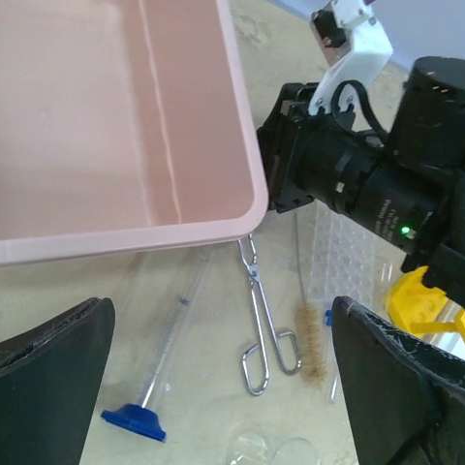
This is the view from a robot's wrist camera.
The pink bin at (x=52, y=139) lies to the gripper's left.
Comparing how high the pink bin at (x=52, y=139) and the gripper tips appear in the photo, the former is higher.
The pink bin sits 0.354 metres from the camera.
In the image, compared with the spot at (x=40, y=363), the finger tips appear higher.
